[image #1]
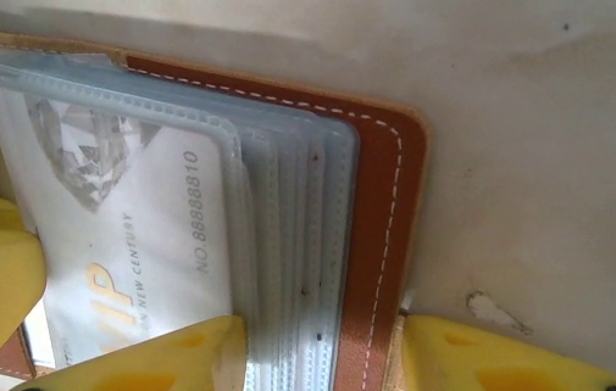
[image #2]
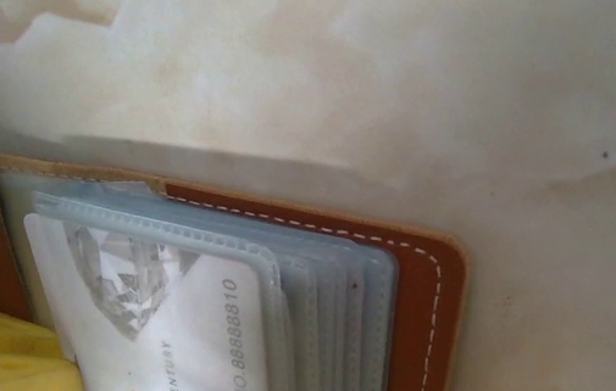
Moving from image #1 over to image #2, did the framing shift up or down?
up
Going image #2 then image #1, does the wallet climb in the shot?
yes
